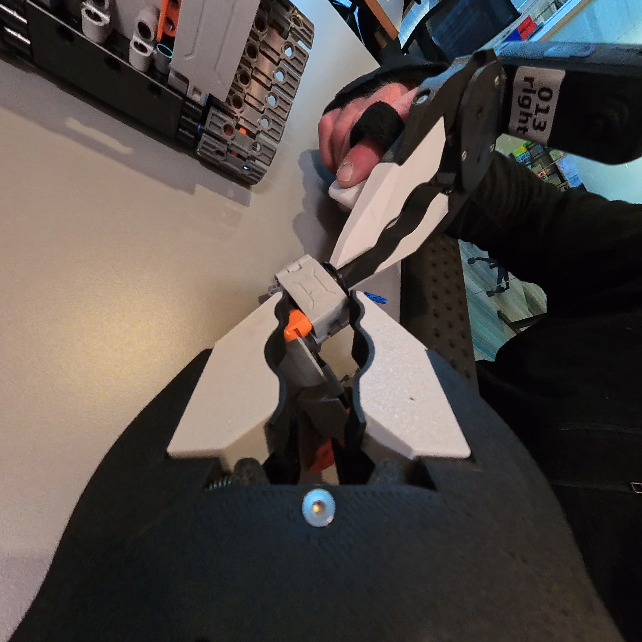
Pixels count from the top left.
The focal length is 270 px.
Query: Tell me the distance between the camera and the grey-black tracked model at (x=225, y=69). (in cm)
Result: About 11.9 cm.
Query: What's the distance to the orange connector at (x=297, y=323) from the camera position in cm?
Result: About 13.4 cm.
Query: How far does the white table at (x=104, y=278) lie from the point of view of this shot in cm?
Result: About 11.9 cm.
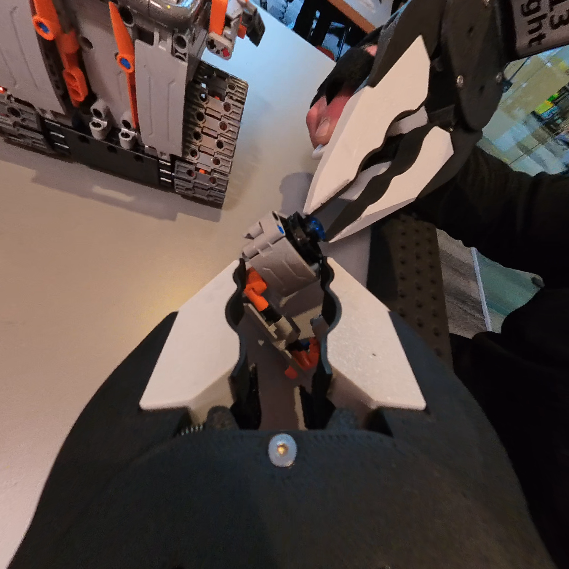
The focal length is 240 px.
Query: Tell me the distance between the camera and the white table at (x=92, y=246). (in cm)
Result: About 16.3 cm.
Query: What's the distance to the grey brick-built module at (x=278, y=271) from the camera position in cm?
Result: About 12.8 cm.
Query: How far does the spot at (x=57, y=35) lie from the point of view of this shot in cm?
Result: About 11.9 cm.
